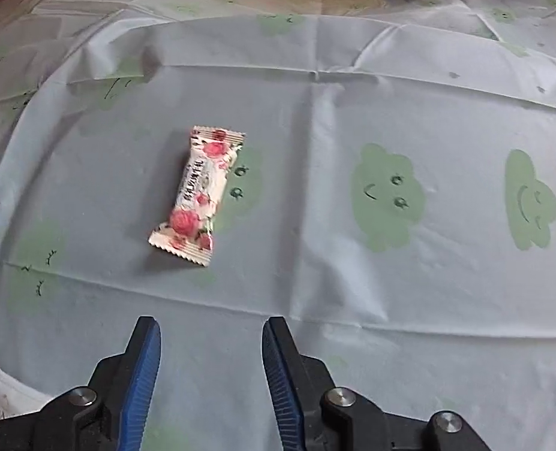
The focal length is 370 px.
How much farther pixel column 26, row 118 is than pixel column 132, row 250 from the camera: 2 inches.
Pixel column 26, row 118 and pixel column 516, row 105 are 16 inches apart.
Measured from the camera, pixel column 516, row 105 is 9 inches away.
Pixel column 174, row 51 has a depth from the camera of 10 inches.
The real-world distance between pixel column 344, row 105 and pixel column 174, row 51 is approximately 6 inches.
